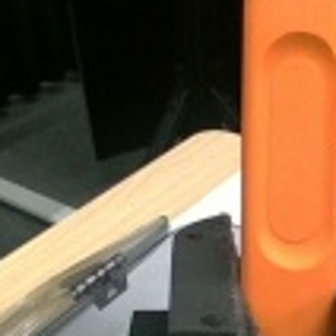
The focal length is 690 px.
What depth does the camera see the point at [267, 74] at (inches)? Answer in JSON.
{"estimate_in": 3.3}
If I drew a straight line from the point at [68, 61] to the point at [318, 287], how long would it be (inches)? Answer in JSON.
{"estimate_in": 99.5}
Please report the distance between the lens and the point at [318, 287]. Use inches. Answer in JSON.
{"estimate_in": 3.3}
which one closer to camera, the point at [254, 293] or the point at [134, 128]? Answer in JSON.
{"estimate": "point at [254, 293]"}
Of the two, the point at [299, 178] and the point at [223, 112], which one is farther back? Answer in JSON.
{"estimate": "point at [223, 112]"}
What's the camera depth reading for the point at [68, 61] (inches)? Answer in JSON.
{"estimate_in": 100.4}
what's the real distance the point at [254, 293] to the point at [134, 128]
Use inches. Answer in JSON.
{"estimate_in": 72.7}
